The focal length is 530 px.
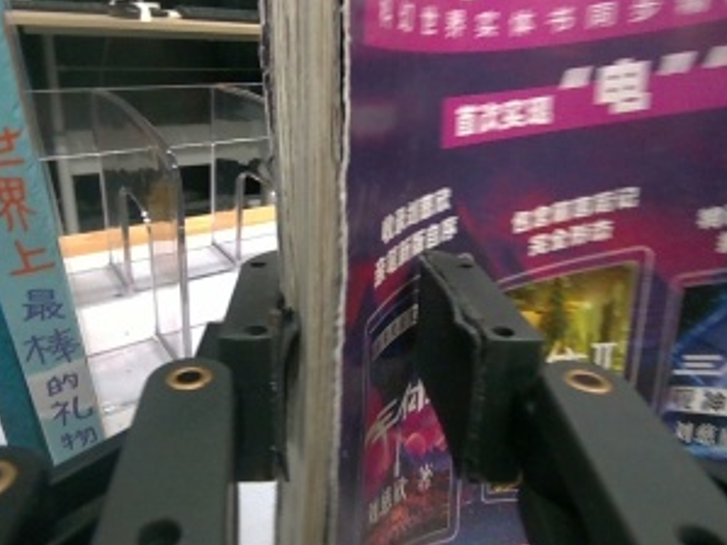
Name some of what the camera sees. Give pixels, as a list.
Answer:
- magazine [579,156]
- book [8,217]

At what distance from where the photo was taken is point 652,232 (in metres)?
0.169

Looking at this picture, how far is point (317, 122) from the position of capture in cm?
7.9

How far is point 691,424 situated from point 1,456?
0.208 m

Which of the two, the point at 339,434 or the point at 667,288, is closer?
the point at 339,434

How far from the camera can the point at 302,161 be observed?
0.267 ft

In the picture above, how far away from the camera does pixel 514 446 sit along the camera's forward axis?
0.080 meters

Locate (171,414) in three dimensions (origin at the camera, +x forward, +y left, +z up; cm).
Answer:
(6.3, 2.4, -1.7)

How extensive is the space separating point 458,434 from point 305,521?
0.032 meters

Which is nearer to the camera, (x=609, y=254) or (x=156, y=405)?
(x=156, y=405)

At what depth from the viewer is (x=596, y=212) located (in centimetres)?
16.3

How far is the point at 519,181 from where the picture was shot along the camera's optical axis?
15.0 centimetres

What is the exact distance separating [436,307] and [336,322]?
0.021m

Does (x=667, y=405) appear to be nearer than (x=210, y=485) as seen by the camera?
No

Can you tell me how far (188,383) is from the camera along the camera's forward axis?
70 mm

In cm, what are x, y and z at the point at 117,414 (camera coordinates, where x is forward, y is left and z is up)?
(27.1, 13.2, -7.7)

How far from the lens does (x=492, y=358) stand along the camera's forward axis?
78 mm

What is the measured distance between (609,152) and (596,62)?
0.025 metres
